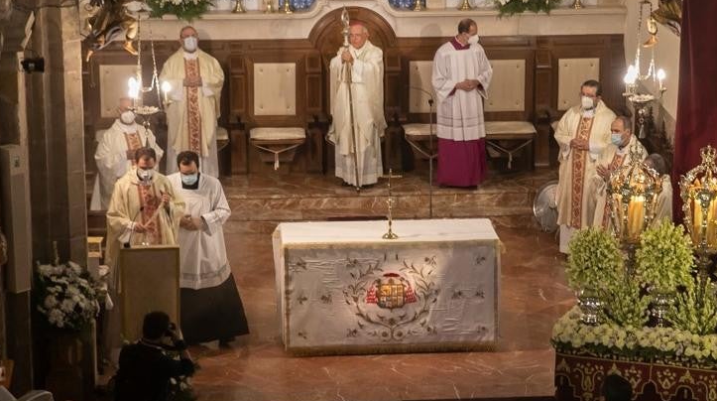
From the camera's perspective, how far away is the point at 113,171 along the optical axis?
1541 centimetres

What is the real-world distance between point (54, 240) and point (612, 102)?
8158mm

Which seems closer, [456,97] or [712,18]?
[712,18]

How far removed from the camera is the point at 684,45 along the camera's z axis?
11.3 meters

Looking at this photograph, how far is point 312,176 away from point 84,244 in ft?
19.1

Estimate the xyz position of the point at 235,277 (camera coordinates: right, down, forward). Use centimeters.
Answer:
(-110, 69, 1503)

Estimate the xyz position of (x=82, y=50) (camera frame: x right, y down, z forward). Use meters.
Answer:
(-2.62, -1.43, 15.98)

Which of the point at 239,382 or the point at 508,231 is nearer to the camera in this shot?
the point at 239,382

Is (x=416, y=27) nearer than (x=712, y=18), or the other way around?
(x=712, y=18)

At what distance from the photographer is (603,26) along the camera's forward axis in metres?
18.7

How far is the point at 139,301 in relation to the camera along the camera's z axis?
12.1m

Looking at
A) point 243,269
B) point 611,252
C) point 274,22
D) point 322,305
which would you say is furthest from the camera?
point 274,22

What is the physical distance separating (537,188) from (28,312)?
7426 mm

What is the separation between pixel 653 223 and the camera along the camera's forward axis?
11012 mm

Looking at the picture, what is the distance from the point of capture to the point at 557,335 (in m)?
10.5

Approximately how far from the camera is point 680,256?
34.5 feet

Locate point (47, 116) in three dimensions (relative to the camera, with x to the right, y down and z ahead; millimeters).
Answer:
(-2265, -610, 12242)

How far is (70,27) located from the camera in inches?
492

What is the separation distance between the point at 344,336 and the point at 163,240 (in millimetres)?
1563

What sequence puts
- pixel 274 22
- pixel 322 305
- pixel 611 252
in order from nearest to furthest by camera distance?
pixel 611 252 → pixel 322 305 → pixel 274 22

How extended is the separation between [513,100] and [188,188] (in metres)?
6.59

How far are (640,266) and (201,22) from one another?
8.87 metres

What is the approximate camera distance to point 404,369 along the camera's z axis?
12599 millimetres
